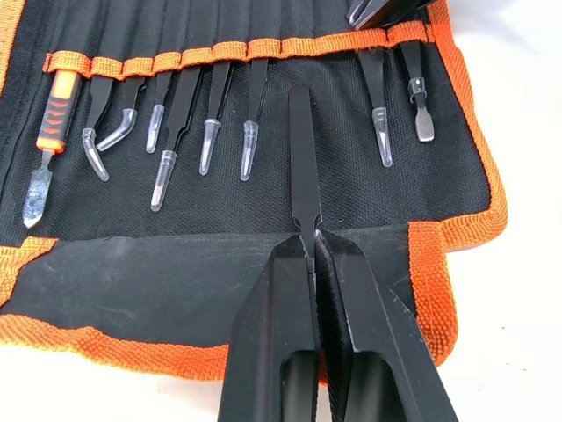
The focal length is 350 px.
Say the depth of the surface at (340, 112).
About 14.4 cm
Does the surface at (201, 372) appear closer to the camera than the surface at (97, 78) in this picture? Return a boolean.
True
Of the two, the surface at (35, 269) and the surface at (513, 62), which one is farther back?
The surface at (513, 62)
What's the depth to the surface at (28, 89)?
About 16.0 cm
